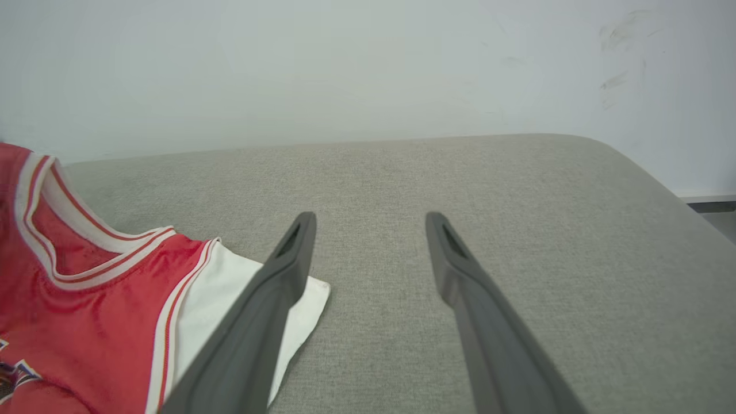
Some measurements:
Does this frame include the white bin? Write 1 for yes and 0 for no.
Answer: 0
